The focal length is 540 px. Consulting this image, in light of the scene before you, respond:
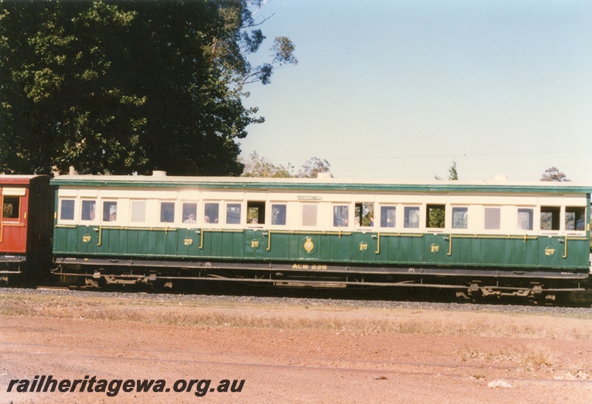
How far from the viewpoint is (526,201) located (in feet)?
51.1

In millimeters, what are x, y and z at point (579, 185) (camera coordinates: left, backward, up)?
(-8043, -15430, 472)

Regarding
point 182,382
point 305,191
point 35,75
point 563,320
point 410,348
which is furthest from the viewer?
point 35,75

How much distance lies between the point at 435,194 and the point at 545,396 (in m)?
9.58

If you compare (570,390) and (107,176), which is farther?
(107,176)

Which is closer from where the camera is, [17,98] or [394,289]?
[394,289]

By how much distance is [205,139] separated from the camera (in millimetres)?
28953

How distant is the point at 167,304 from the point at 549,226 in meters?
11.0

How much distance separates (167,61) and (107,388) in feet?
75.2

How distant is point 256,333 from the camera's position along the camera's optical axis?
425 inches

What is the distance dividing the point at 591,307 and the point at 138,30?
67.9ft

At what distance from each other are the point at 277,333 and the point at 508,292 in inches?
333

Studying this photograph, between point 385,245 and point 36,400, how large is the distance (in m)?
11.3

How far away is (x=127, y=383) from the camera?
22.7 feet

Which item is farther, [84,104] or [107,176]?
[84,104]

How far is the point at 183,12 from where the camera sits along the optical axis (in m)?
27.0

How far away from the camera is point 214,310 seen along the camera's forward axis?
13.7m

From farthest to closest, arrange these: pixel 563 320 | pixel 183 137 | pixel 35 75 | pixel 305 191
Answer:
pixel 183 137 > pixel 35 75 > pixel 305 191 > pixel 563 320

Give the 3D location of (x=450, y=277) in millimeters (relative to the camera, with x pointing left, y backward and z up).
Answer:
(-4619, -16297, -2248)

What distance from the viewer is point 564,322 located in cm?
1302

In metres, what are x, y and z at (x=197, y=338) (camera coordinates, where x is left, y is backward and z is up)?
(1.83, -10.14, -2.54)

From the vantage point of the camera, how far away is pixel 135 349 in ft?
29.9

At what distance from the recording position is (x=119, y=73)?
24234 millimetres
